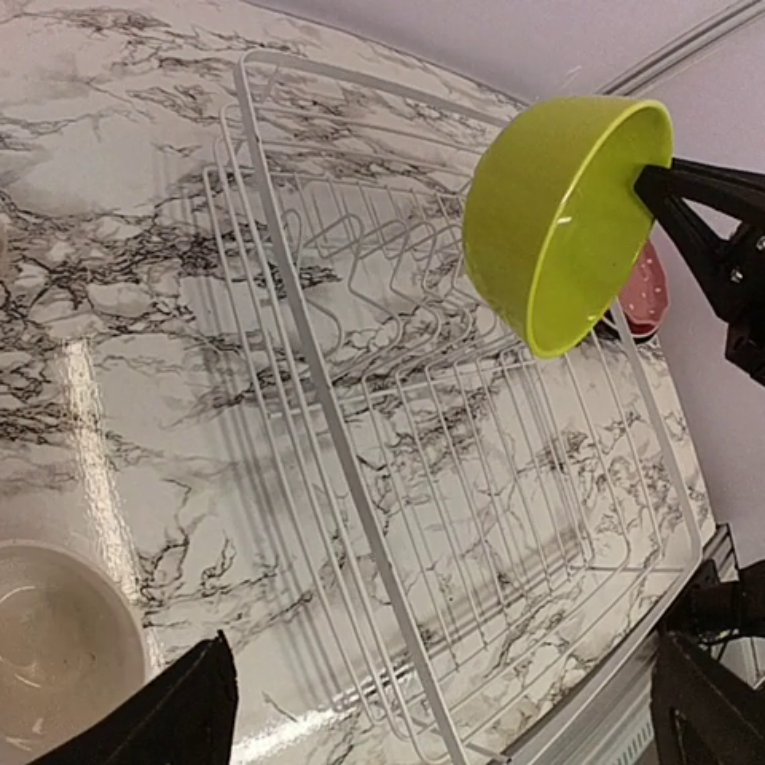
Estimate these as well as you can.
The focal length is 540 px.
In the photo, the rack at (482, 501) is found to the right of the gripper.
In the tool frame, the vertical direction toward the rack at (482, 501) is down.
